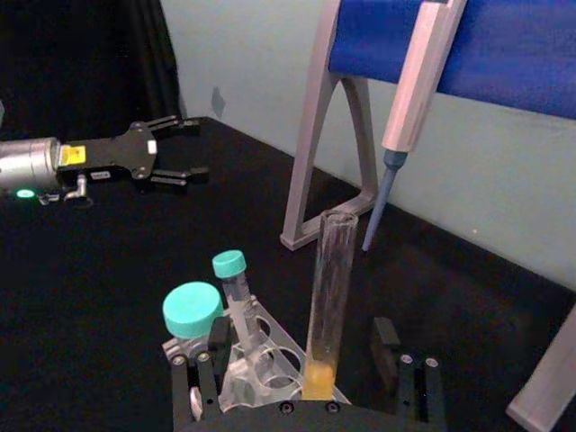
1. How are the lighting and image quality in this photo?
The photo is somewhat grainy, with enough light to see the main objects but very dark areas on the black surface and curtain.
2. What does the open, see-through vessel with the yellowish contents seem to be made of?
It seems to be made of clear glass or plastic.
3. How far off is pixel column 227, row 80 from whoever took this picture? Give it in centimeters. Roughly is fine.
Maybe 76 cm.
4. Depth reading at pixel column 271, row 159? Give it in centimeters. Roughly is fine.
I'd estimate 66 cm.
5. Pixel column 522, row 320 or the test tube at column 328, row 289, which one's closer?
Should be the test tube at column 328, row 289.
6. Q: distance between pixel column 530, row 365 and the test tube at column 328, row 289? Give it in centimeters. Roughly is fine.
My estimate is 24 cm.
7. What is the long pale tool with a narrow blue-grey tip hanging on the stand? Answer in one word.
Pipette
